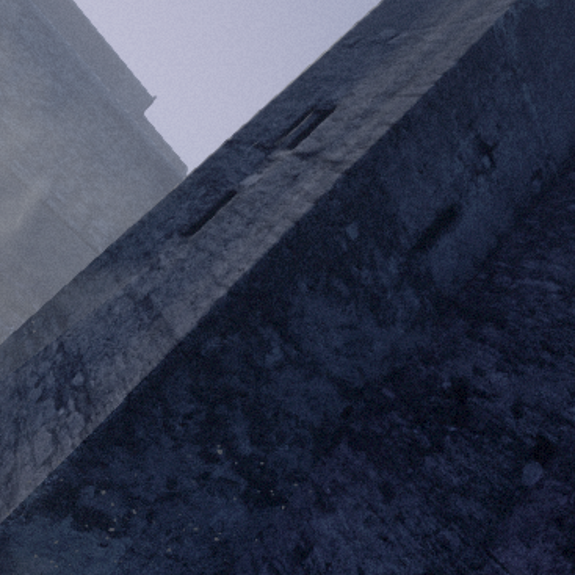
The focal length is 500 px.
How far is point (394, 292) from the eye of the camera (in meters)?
5.73

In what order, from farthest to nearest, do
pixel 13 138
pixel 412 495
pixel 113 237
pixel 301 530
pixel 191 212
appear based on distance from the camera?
pixel 113 237 → pixel 13 138 → pixel 191 212 → pixel 301 530 → pixel 412 495

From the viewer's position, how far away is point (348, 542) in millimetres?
5141

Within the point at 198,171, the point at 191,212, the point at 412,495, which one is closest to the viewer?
the point at 412,495

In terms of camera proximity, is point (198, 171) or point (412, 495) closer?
point (412, 495)

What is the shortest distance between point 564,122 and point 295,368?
483cm

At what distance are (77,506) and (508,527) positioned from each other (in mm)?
3672

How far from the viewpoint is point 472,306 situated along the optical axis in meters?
6.14

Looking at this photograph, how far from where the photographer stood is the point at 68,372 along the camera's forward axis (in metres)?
5.38

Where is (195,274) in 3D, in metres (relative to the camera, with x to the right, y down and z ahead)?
(-0.96, -0.15, 5.25)

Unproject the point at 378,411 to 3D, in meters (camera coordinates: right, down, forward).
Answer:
(1.06, 1.41, 5.93)

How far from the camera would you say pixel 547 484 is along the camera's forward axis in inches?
169

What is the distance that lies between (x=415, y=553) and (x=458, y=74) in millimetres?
4793

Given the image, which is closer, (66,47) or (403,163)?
(403,163)

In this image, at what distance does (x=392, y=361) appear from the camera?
606 centimetres

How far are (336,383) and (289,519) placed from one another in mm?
1547

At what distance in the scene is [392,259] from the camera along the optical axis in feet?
18.3

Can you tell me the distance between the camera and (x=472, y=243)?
6177 mm

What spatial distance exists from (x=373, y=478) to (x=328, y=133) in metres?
3.84

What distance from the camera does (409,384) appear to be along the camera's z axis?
5915mm

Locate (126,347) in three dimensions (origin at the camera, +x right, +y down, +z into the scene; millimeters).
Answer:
(-1583, 563, 5047)

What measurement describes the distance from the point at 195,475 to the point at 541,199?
18.1ft
